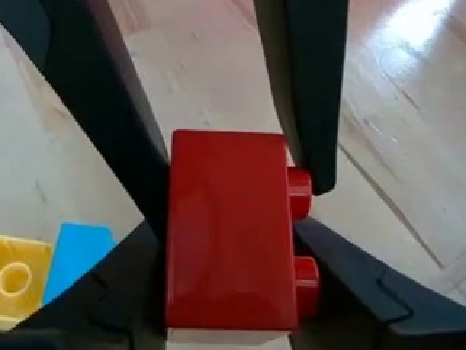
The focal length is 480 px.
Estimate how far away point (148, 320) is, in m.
0.071
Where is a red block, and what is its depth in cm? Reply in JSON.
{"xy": [238, 192], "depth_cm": 7.8}
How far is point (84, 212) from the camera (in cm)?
22.0
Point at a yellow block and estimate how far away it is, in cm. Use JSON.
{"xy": [3, 296], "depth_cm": 17.7}
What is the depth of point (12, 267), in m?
0.182
